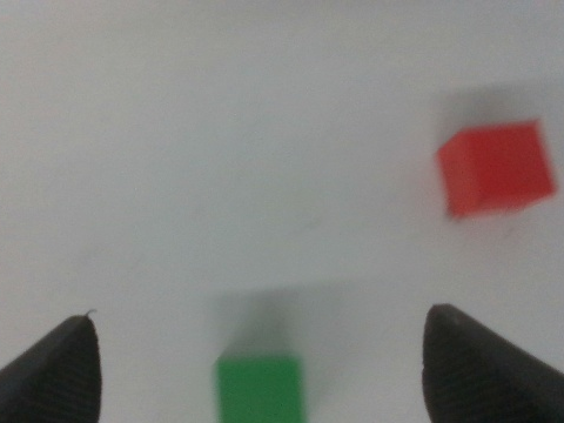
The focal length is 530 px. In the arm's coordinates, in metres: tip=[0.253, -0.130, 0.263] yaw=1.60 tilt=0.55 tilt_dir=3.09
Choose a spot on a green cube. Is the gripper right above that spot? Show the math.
Green cube: pixel (257, 380)
Going straight down, the gripper lands at: (238, 324)
Error right in the picture ≈ 0.009 m
Error up in the picture ≈ -0.030 m
Picture right, in the arm's axes = (cos(yaw), sin(yaw)) = (cos(1.60), sin(1.60)) = (-0.029, 1.000)
Picture up, in the arm's axes = (-sin(yaw), cos(yaw)) = (-1.000, -0.029)
Move = error right · picture right + error up · picture up = 0.009 · (-0.029, 1.000) + (-0.030) · (-1.000, -0.029) = (0.030, 0.010) m
New position = tip + move = (0.253, -0.130) + (0.030, 0.010) = (0.283, -0.120) m
Distance to move = √(0.030² + 0.010²) = 0.032 m
Lined up (within 0.02 m)? 0.032 ≥ 0.02, so no
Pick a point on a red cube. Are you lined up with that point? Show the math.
Red cube: pixel (492, 156)
Going straight down, the gripper lands at: (238, 324)
Error right in the picture ≈ 0.155 m
Error up in the picture ≈ 0.096 m
Picture right, in the arm's axes = (cos(yaw), sin(yaw)) = (cos(1.60), sin(1.60)) = (-0.029, 1.000)
Picture up, in the arm's axes = (-sin(yaw), cos(yaw)) = (-1.000, -0.029)
Move = error right · picture right + error up · picture up = 0.155 · (-0.029, 1.000) + 0.096 · (-1.000, -0.029) = (-0.100, 0.152) m
New position = tip + move = (0.253, -0.130) + (-0.100, 0.152) = (0.153, 0.022) m
Distance to move = √((-0.100)² + 0.152²) = 0.182 m
Lined up (within 0.02 m)? 0.182 ≥ 0.02, so no
